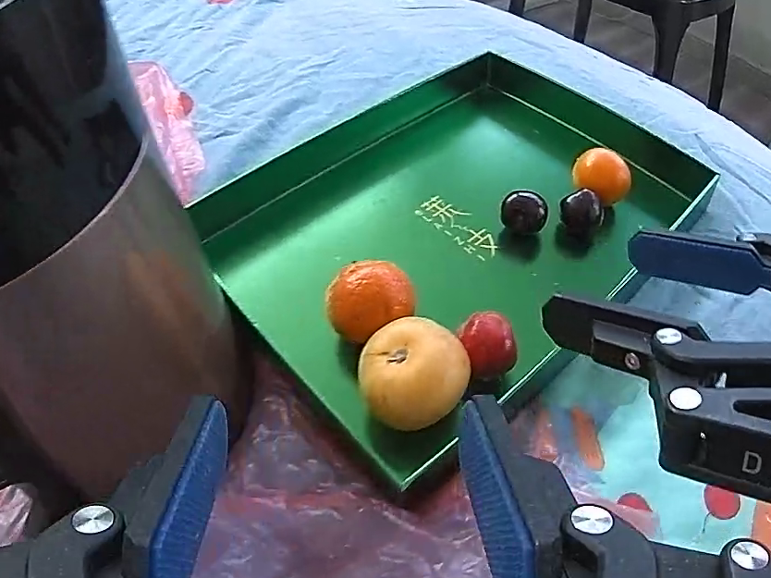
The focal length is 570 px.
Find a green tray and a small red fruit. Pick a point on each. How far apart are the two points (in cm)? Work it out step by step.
Green tray: at (297, 214), depth: about 37.7 cm
Small red fruit: at (487, 341), depth: about 26.3 cm
Difference across the image: about 12.1 cm
Depth difference = 37.7 - 26.3 = 11.4 cm
Distance = sqrt(difference across the image^2 + depth difference^2) = sqrt(12.1^2 + 11.4^2) = 16.6 cm
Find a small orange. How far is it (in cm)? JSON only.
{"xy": [602, 174], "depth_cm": 33.3}
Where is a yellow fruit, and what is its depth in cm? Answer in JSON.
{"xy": [411, 372], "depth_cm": 24.2}
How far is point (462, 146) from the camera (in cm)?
40.9
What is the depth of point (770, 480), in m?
0.087
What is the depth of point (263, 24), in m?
0.616
